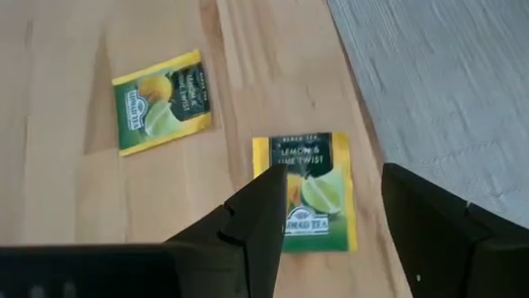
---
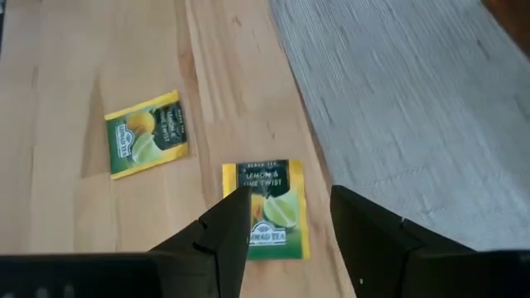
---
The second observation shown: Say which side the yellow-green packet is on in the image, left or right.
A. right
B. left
B. left
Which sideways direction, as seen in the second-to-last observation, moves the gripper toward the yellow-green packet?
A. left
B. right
A. left
